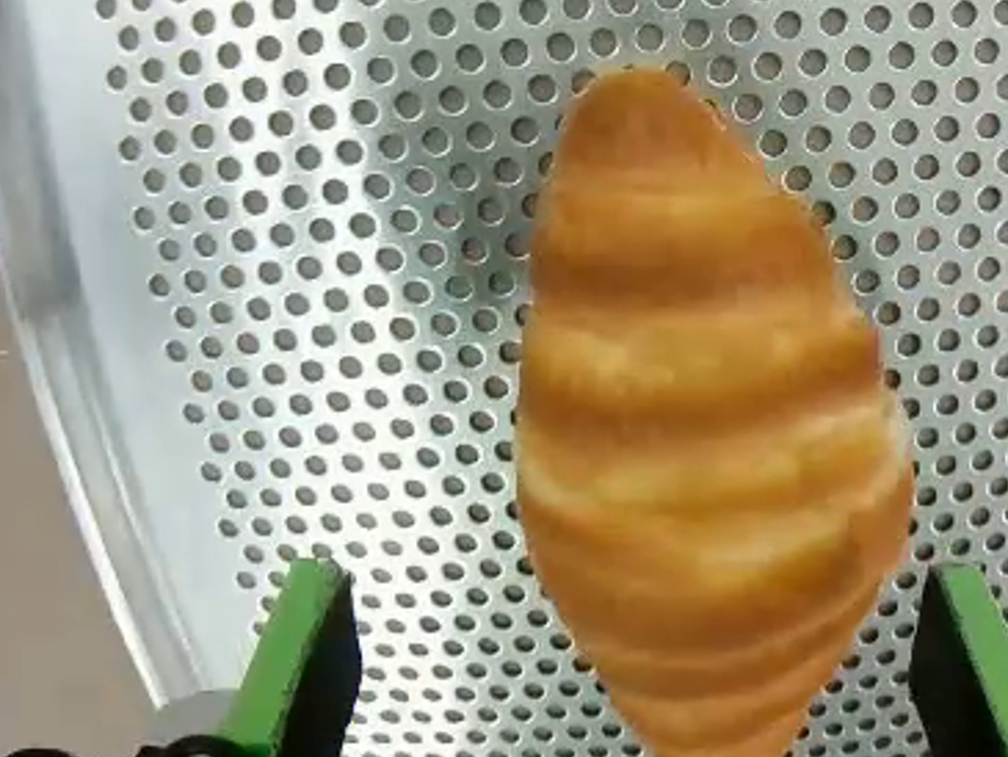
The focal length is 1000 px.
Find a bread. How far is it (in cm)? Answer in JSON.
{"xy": [716, 476], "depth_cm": 14.7}
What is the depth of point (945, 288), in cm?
18.5
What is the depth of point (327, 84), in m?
0.171
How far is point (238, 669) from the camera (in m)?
0.216
